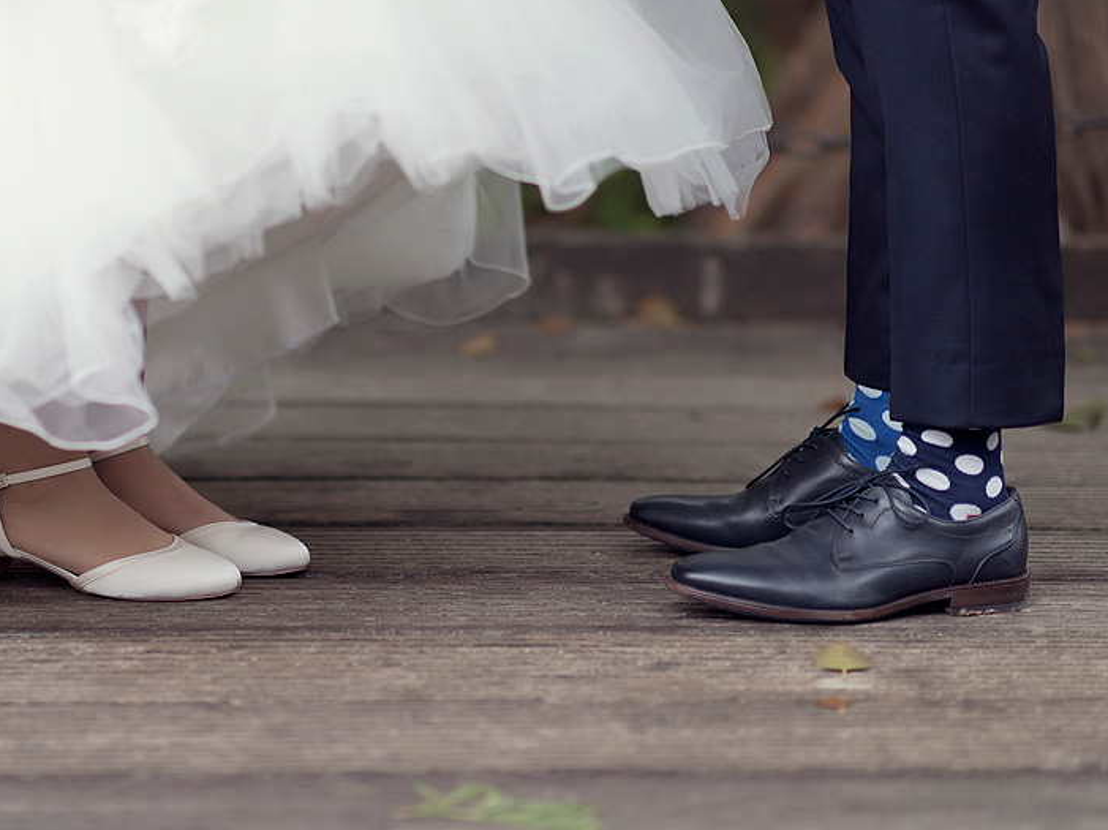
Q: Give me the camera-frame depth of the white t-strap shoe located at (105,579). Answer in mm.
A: 1748 mm
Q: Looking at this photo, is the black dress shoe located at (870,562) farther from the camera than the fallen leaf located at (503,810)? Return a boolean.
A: True
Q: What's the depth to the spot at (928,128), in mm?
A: 1644 mm
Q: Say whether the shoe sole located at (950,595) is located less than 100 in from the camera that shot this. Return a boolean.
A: True
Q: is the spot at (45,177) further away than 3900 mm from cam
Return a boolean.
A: False
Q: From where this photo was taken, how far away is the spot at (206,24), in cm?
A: 159.2 cm
